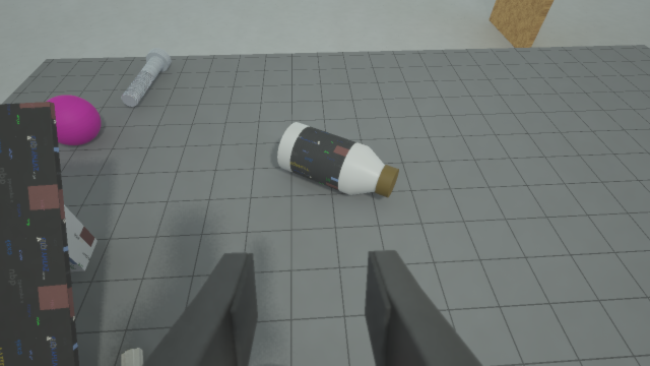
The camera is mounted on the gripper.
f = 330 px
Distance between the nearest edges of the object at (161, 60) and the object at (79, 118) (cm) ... 3.8
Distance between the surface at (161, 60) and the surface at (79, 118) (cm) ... 17.2
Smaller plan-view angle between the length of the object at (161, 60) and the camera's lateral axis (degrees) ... 88
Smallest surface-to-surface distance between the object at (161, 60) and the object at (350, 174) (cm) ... 22.8
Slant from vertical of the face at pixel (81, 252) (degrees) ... 0
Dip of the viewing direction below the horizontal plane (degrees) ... 48
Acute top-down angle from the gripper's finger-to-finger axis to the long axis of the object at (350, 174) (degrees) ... 30
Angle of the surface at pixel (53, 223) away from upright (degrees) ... 46
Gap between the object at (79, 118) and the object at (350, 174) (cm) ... 22.1
